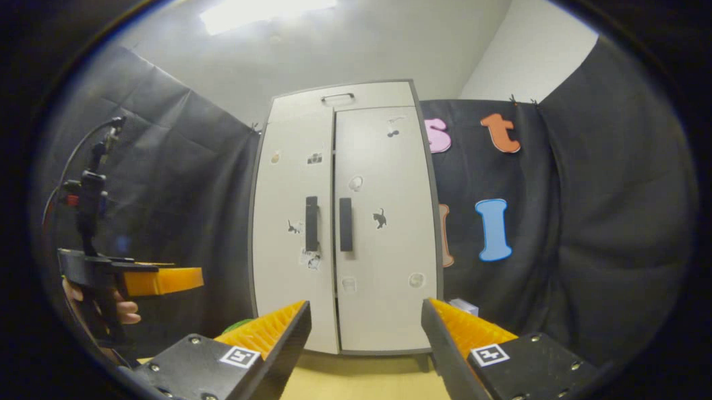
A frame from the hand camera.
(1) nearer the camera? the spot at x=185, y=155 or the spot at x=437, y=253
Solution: spot at x=437, y=253
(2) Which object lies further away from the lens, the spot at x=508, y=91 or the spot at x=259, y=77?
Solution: spot at x=259, y=77
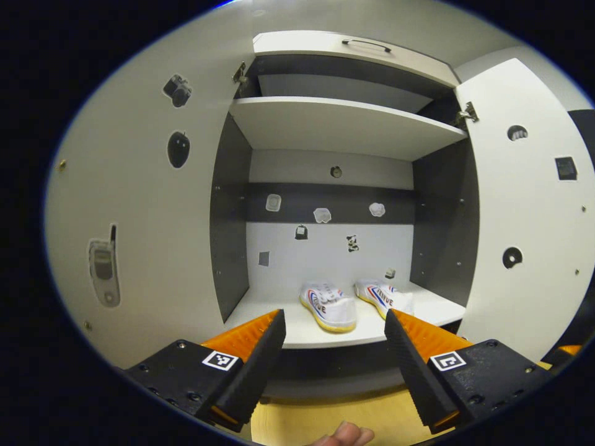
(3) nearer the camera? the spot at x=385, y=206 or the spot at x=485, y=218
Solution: spot at x=485, y=218
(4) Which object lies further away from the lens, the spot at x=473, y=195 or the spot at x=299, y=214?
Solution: spot at x=299, y=214
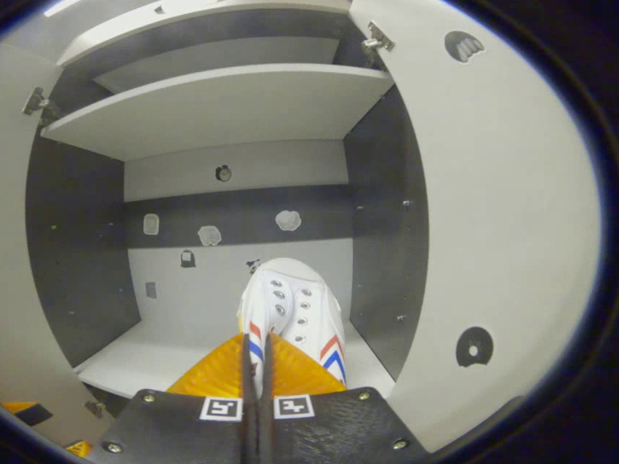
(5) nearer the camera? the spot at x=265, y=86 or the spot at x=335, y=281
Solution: spot at x=265, y=86
